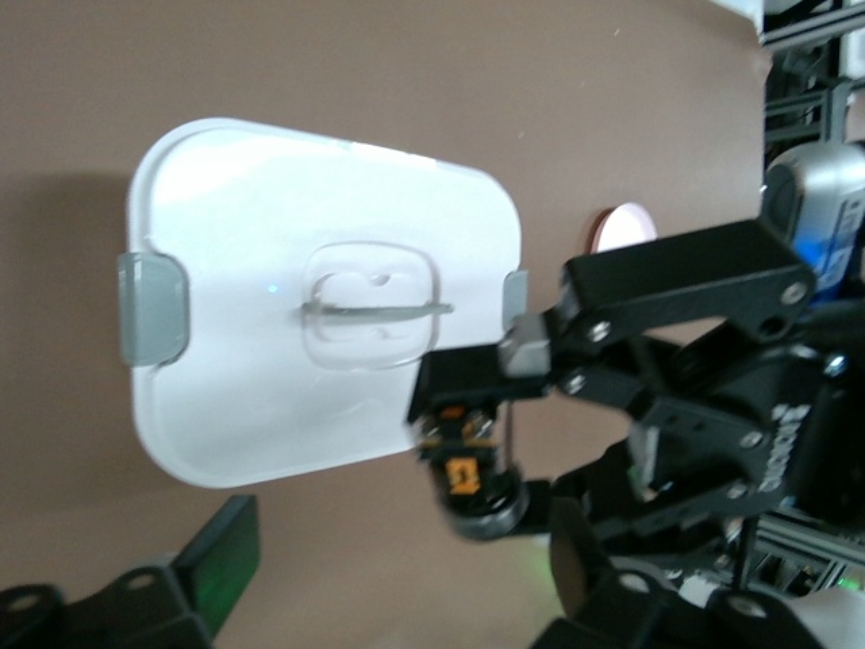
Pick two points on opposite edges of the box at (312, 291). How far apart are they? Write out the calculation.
Actual span ≈ 23.7 cm
Endpoints: (277, 477), (341, 141)
Span in pixels = √((341 − 277)² + (477 − 141)²) = 342 px
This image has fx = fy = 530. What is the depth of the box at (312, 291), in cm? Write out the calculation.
Distance = focal length × actual span ÷ span in pixels = 530 × 23.7 ÷ 342 = 36.7 cm
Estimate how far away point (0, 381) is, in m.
0.38
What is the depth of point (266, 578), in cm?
52.2
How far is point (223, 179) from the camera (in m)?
0.32
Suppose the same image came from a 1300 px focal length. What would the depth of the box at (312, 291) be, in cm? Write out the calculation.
Distance = focal length × actual span ÷ span in pixels = 1300 × 23.7 ÷ 342 = 90.1 cm
